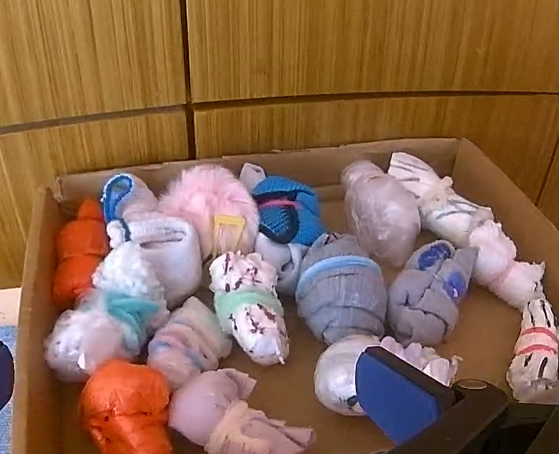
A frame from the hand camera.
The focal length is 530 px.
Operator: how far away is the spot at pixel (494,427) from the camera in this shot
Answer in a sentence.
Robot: The spot at pixel (494,427) sits 83 millimeters from the camera.
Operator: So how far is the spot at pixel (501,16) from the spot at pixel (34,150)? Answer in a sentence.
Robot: The 3D distance between the spot at pixel (501,16) and the spot at pixel (34,150) comes to 351 millimeters.
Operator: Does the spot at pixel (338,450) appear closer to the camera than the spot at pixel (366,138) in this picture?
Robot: yes
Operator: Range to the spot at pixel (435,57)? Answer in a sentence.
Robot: The distance from the camera to the spot at pixel (435,57) is 363 millimeters.
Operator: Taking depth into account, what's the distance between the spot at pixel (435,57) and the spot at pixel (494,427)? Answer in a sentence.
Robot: The real-world distance between the spot at pixel (435,57) and the spot at pixel (494,427) is approximately 330 millimeters.
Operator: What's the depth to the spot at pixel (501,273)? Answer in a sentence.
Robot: Relative to the camera, the spot at pixel (501,273) sits at a depth of 319 millimeters.
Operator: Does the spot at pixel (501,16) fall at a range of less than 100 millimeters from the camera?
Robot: no
